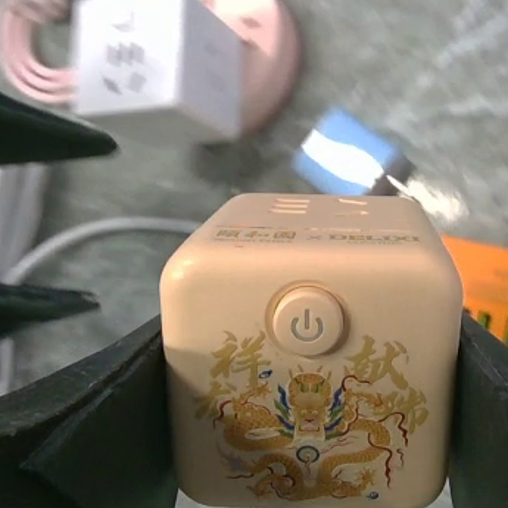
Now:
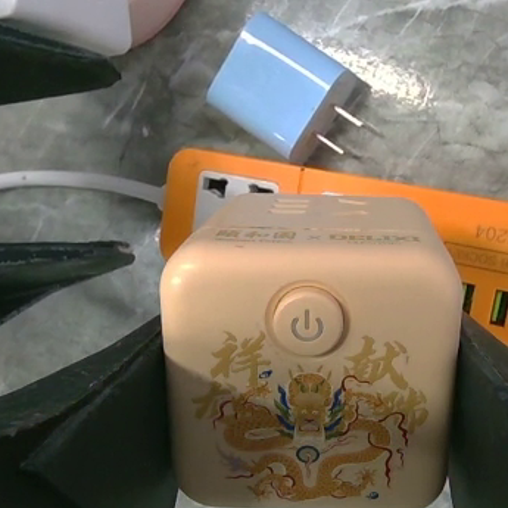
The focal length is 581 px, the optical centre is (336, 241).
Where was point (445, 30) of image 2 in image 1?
[476, 129]
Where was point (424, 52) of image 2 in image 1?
[460, 144]
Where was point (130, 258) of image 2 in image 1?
moved
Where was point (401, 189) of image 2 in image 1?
hidden
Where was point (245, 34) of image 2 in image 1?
[326, 121]
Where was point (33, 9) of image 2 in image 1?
[186, 92]
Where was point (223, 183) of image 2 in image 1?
hidden
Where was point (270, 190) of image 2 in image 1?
hidden
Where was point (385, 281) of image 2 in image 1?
moved
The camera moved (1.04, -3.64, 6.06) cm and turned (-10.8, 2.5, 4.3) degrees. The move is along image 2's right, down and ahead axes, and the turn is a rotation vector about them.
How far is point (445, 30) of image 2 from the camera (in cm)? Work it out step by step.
Same point in image 1: (476, 129)
Lens distortion: small
Without the rotation = (476, 129) rotated by (10.8, -2.5, -4.3) degrees = (443, 1)
Parallax in y = 1 − 30 = -29 px
Pixels from centre = 1 − 241 = -240 px
Depth = (focal length × move down − pixels from centre × move ahead) / parallax = (581 × (-3.64) − (-240) × 6.06) / (-29) = (-2114.84 − (-1454.4)) / (-29) = -660.44 / (-29) = 22.8 cm
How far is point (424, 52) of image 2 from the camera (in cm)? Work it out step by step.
Same point in image 1: (460, 144)
Lens distortion: small
Without the rotation = (460, 144) rotated by (10.8, -2.5, -4.3) degrees = (427, 19)
Parallax in y = 19 − 52 = -33 px
Pixels from centre = 19 − 241 = -222 px
Depth = (focal length × move down − pixels from centre × move ahead) / parallax = (581 × (-3.64) − (-222) × 6.06) / (-33) = (-2114.84 − (-1345.32)) / (-33) = -769.52 / (-33) = 23.3 cm
